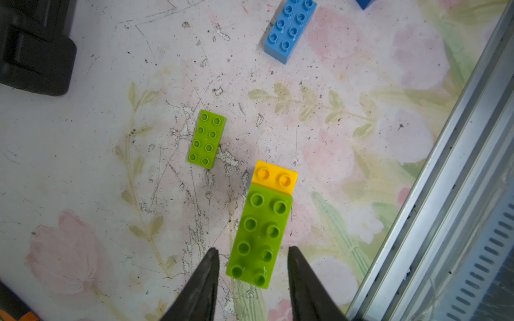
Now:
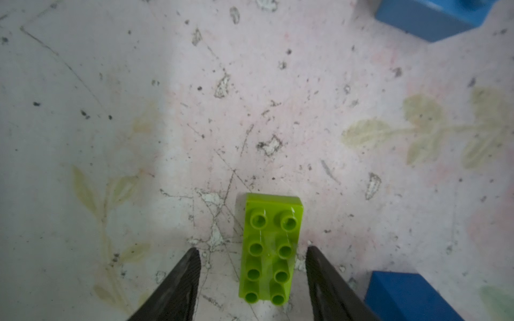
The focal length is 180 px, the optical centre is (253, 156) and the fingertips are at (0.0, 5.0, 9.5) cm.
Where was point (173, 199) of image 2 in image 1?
[170, 106]
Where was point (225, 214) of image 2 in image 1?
[192, 119]
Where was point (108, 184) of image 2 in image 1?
[144, 92]
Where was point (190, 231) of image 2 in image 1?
[173, 124]
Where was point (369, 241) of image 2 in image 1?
[256, 150]
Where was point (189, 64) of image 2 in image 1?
[193, 51]
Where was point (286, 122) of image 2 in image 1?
[226, 82]
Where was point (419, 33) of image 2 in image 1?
[279, 60]
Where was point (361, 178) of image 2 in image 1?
[255, 115]
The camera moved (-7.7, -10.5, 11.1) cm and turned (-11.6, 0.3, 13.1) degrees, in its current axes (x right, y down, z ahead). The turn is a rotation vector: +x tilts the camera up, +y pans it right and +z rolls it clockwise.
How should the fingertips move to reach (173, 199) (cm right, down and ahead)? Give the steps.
Match in image 1: (170, 106)
Lens distortion: small
Corrected for the turn = (170, 106) rotated by (11.6, -0.3, -13.1) degrees = (149, 87)
Shift in y = 87 - 199 = -112 px
Pixels from centre = 87 - 156 = -69 px
Depth = (focal length × move down - pixels from centre × move ahead) / shift = (180 × (-10.5) - (-69) × 11.1) / (-112) = (-1890 - (-765.9)) / (-112) = -1124.1 / (-112) = 10.0 cm
Right of the camera ≈ -4.4 cm
Down from the camera ≈ 2.2 cm
Offset = (right, down, depth) - fingertips = (-4.4, 2.2, 10.0) - (0.0, 5.0, 9.5) = (-4.4, -2.8, 0.5) cm
If I closed now, would that point be between the fingertips? no
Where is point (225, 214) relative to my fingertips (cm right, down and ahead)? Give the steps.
Match in image 1: (192, 119)
Lens distortion: small
Corrected for the turn = (192, 119) rotated by (11.6, -0.3, -13.1) degrees = (176, 95)
Shift in y = 95 - 214 = -119 px
Pixels from centre = 95 - 156 = -61 px
Depth = (focal length × move down - pixels from centre × move ahead) / shift = (180 × (-10.5) - (-61) × 11.1) / (-119) = (-1890 - (-677.1)) / (-119) = -1212.9 / (-119) = 10.2 cm
Right of the camera ≈ -1.6 cm
Down from the camera ≈ 3.1 cm
Offset = (right, down, depth) - fingertips = (-1.6, 3.1, 10.2) - (0.0, 5.0, 9.5) = (-1.6, -1.9, 0.7) cm
If I closed now, would that point be between the fingertips? maybe
